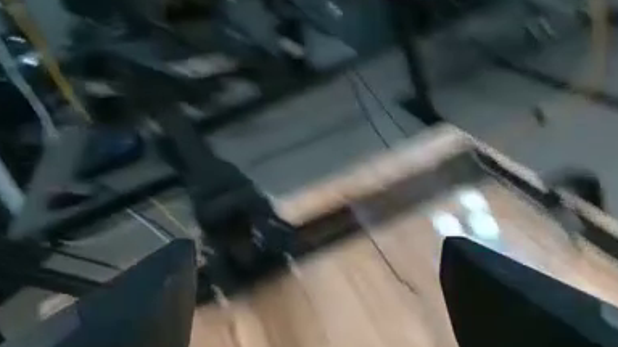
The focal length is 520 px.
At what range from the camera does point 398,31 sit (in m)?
2.715

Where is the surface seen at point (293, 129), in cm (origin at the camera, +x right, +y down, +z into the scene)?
(-10.3, -28.3, 332.3)

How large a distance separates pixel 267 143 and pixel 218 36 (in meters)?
2.837

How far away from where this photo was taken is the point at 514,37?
137.15 inches

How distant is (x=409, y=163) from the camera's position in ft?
2.775

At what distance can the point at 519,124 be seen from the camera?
98.96 inches

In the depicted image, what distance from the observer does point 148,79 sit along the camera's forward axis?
38.4 centimetres

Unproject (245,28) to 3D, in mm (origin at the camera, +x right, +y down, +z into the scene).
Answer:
(-53, -121, 428)

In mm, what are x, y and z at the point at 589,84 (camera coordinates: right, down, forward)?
(1379, -441, 2636)

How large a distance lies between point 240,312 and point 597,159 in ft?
6.192

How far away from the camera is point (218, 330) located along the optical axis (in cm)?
66.4

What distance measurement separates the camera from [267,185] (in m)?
2.763

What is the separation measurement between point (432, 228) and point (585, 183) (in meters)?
0.189

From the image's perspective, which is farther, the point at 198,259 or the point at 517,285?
the point at 198,259

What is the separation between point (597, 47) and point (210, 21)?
122.79 inches

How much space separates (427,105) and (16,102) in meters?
2.665

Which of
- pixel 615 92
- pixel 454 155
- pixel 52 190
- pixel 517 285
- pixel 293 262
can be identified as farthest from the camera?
pixel 615 92

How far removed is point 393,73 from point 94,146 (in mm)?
2636

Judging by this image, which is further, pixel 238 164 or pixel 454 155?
pixel 238 164

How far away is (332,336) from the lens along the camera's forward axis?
1.947ft

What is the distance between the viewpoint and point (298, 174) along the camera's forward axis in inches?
108.65

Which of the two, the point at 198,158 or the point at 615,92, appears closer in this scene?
the point at 198,158

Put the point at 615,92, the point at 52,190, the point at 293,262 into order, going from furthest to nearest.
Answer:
the point at 615,92 > the point at 52,190 > the point at 293,262
